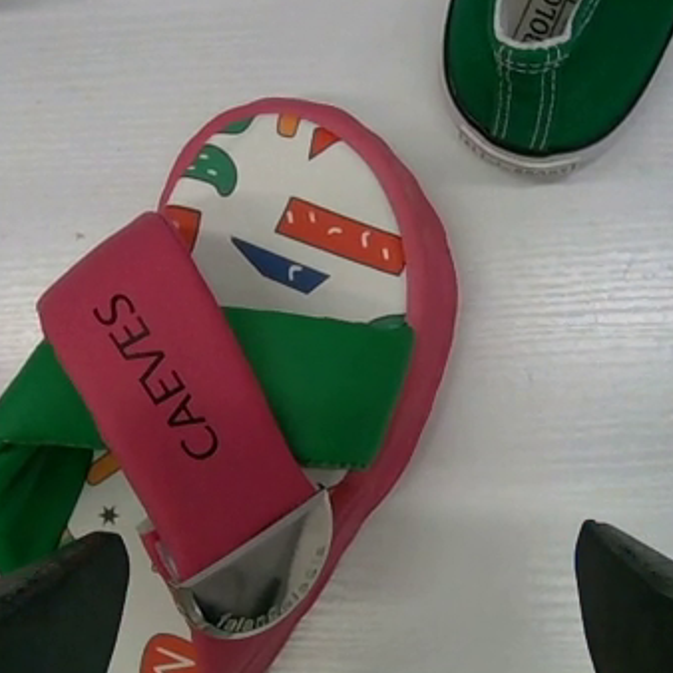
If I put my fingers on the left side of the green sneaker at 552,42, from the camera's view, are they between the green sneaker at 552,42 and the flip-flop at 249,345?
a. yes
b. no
a

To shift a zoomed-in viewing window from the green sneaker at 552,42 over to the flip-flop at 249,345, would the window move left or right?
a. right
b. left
b

